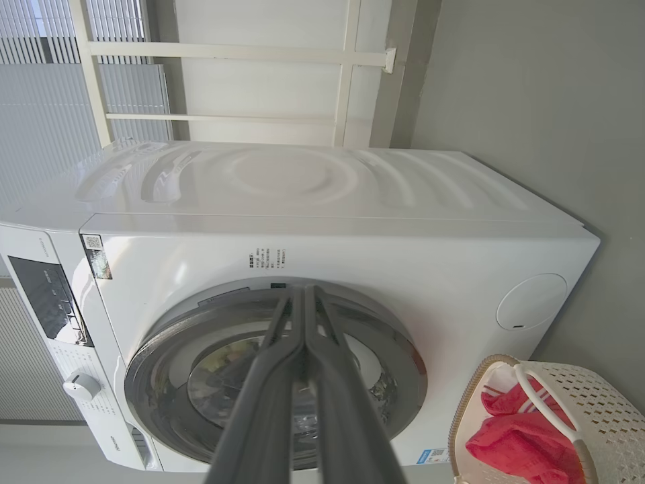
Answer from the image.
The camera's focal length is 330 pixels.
Prompt: For this image, determine the depth of the basket located at column 617, row 417. Tell me briefly.
Response: Roughly 38 cm from the viewpoint.

Prompt: I need to know: is the machine located at column 334, row 202 over 90 cm from the camera?
Response: No.

Prompt: Depth to the spot at column 312, row 142, please. Tell me briefly.
Response: Looks like 112 cm.

Prompt: Compute the depth of the spot at column 502, row 388 in camera coordinates. Tell me briefly.
Response: It's about 46 cm away.

Prompt: the depth at the spot at column 109, row 195? Tell me briefly.
Response: About 44 cm.

